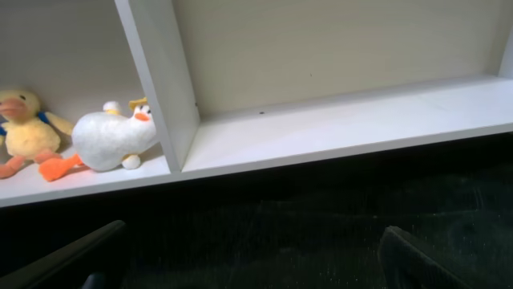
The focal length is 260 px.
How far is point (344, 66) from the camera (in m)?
0.46
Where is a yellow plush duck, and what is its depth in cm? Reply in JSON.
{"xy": [24, 124], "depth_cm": 39.2}
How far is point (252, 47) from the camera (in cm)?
43.9
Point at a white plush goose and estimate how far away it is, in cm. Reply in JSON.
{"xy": [113, 140], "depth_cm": 33.5}
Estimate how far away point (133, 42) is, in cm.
25.6
